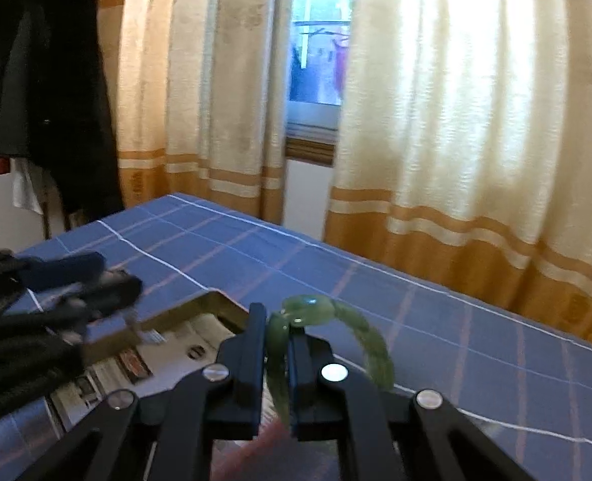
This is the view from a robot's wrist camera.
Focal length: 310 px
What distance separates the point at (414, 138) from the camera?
Around 59.6 centimetres.
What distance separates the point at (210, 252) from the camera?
Around 43.4 centimetres.
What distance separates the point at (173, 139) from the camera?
Around 93.7 centimetres.
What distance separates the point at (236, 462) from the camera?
Around 18.0 centimetres.
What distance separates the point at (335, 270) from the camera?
Around 42.6 centimetres.
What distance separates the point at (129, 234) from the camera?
Around 45.5 centimetres.
